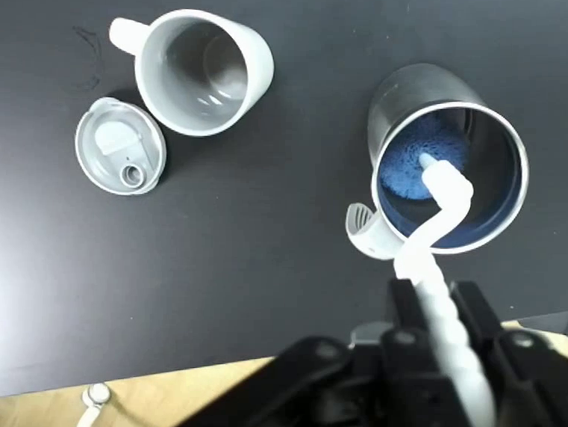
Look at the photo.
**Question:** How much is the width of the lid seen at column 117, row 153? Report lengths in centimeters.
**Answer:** 9.0

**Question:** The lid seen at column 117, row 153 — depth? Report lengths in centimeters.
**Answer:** 53.3

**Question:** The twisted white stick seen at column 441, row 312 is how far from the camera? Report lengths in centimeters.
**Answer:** 14.9

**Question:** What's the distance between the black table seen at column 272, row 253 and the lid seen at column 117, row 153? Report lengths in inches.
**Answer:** 7.1

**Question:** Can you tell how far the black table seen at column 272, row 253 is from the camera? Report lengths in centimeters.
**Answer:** 58.0

